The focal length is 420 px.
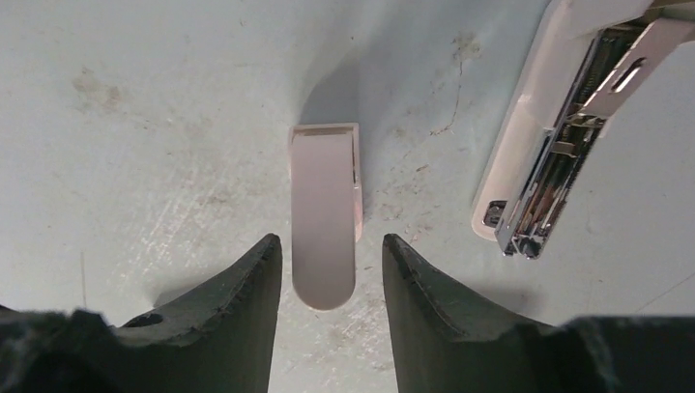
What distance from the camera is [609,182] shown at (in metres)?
0.186

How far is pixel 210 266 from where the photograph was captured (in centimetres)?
21.8

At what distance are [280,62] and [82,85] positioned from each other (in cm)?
8.4

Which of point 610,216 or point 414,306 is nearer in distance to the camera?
point 414,306

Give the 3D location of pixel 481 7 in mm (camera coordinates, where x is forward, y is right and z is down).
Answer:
(148, 48, -67)

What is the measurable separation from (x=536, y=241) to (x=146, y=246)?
0.606ft

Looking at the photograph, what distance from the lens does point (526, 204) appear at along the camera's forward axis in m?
0.159

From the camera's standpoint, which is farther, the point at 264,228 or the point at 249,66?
the point at 264,228

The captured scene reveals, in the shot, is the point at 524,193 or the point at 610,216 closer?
the point at 524,193

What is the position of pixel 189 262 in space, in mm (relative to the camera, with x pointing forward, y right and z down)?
(217, -83, 35)

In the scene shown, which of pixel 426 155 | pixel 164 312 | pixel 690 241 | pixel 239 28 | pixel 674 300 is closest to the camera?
pixel 164 312

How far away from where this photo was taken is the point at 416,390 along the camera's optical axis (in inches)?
3.47

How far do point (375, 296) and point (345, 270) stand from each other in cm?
9.2

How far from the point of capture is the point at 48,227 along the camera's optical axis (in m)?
0.206

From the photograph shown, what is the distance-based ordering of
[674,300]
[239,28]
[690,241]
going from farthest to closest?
[674,300] > [690,241] > [239,28]

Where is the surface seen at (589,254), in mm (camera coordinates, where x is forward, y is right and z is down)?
(208, 118, 28)

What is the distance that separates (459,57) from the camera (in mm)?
157

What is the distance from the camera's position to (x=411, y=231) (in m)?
0.202

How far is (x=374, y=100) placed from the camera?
167 mm

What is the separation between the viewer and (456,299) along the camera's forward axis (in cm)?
8.5

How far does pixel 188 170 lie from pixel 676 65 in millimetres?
201

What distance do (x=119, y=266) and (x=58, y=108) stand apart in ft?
0.297

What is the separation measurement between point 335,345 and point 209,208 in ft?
0.378
